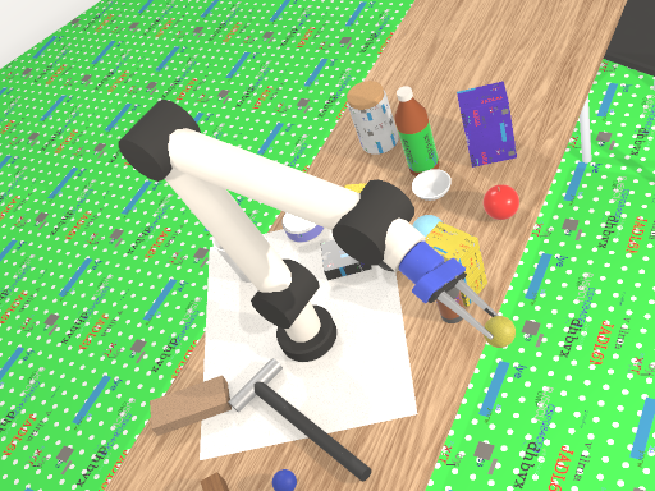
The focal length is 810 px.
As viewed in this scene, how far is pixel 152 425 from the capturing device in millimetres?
1439

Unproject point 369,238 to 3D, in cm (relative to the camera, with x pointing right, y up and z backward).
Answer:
(5.6, 0.9, -108.1)

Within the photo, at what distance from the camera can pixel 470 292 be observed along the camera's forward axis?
1104mm

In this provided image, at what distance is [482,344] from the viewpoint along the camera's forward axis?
1401 millimetres

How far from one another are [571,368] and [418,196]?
0.732 metres

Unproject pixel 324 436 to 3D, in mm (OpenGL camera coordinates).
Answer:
(-5, -315, -1327)

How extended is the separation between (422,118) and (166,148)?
59.4 centimetres

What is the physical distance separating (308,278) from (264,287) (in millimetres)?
81

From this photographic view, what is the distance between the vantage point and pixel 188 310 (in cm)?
254.4

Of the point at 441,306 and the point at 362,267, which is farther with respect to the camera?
the point at 362,267

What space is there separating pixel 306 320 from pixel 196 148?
397 millimetres

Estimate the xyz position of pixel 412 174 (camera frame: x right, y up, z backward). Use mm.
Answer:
(180, 150, -1700)

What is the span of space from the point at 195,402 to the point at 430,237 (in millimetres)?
510

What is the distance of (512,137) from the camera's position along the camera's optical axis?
1.603 m

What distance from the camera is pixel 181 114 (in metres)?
1.194

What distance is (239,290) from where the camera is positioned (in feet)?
5.335

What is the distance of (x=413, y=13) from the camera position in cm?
207.9

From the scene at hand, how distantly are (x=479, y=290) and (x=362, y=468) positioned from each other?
15.43 inches

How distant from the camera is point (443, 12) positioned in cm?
204.7
